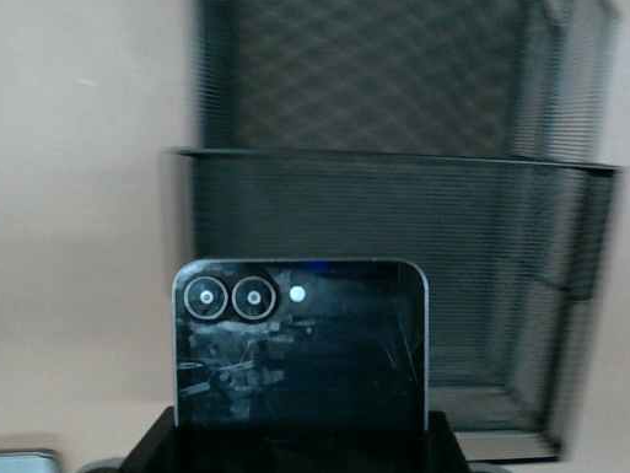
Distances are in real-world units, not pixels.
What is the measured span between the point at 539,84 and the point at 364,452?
1.088 feet

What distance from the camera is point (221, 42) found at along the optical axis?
1.092 ft

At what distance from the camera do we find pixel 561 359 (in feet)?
1.024

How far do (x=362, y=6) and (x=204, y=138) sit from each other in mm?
184

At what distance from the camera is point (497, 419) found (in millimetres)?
343

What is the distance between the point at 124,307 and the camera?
1.416ft

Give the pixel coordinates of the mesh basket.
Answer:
(461,279)

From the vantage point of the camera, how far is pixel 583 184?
11.47 inches

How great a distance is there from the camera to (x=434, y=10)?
1.254 feet

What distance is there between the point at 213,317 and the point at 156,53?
12.09 inches

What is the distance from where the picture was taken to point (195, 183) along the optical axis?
0.271 meters

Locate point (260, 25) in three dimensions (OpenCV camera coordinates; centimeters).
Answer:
(-4.2, -16.6, 38.1)

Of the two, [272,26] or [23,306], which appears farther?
[23,306]

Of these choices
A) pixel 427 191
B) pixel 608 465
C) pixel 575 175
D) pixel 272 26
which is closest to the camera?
pixel 575 175

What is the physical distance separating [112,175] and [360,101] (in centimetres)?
21.5

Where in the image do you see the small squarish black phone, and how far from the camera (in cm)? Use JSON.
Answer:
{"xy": [301, 364], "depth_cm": 14.6}

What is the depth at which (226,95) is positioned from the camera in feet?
1.236

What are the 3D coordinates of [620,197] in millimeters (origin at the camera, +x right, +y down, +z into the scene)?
(284, -37, 425)

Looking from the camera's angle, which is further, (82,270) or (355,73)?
(82,270)
